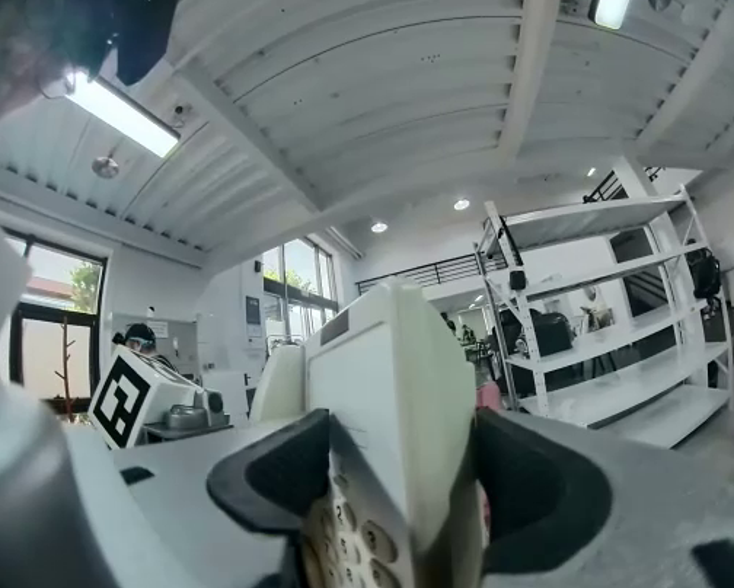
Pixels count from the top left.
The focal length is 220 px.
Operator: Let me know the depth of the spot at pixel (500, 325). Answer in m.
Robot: 1.49 m
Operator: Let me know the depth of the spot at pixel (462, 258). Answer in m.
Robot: 7.09 m
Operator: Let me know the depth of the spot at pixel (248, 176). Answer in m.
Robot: 1.76 m
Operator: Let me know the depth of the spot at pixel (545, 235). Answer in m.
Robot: 1.31 m
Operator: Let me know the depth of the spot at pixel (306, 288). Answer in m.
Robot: 5.81 m
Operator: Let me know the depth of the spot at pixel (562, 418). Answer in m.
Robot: 0.82 m
